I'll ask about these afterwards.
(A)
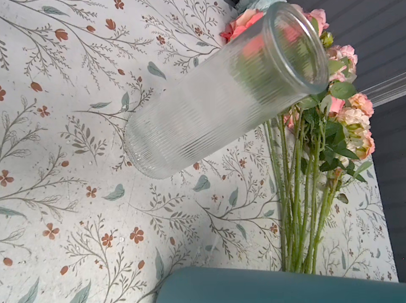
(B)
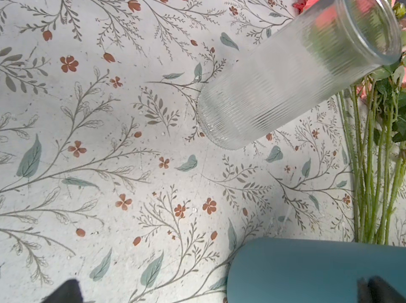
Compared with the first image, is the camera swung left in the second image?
Yes
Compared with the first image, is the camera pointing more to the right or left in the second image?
Left
